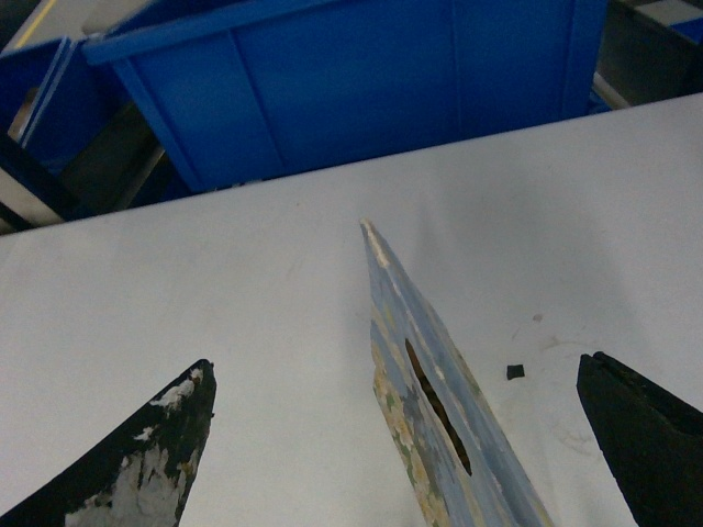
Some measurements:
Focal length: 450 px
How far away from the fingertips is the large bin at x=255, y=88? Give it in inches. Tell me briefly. Roughly 15.3 inches.
